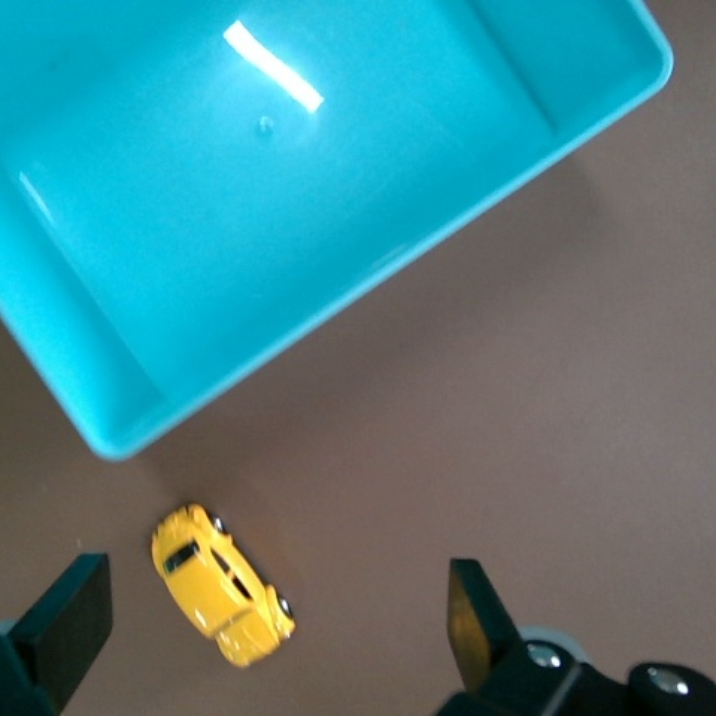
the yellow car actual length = 10.7 centimeters
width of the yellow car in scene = 4.6 centimeters
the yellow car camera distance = 34.7 centimeters
